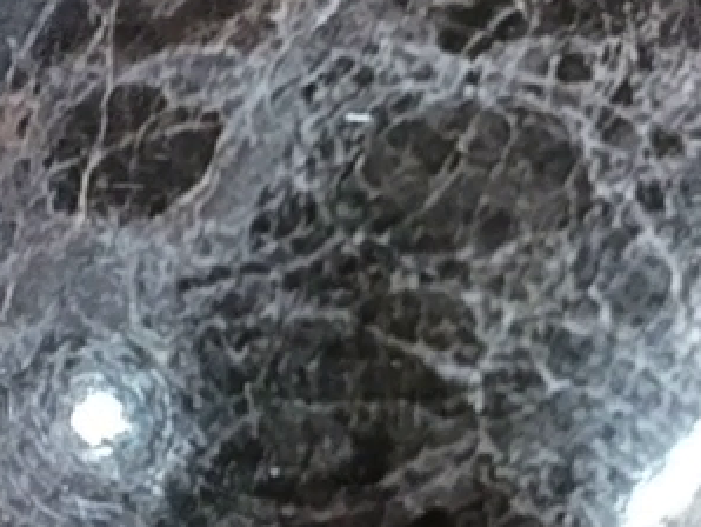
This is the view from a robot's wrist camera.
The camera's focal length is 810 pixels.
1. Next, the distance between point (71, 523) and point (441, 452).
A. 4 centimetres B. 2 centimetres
A.
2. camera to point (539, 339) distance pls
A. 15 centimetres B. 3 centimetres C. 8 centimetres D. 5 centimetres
C.
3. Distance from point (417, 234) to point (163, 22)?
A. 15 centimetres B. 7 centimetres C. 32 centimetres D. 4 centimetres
D.
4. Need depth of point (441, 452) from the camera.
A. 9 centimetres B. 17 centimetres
A.
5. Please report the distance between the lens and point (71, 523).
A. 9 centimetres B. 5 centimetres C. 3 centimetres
A.
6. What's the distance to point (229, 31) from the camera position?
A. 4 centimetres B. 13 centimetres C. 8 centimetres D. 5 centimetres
C.
